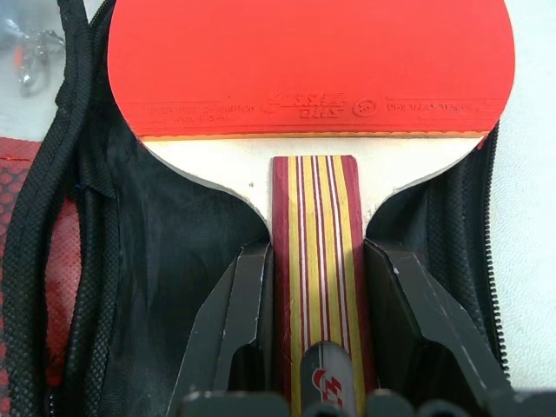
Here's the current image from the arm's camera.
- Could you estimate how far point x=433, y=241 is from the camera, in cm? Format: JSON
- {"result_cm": 11.6}
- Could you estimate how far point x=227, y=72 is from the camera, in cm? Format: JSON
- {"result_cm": 11.0}
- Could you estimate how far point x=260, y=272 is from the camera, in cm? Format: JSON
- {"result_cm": 7.2}
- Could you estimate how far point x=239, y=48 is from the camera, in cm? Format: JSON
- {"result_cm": 11.2}
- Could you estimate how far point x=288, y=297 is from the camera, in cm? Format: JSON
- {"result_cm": 8.0}
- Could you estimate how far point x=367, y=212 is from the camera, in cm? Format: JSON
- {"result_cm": 9.6}
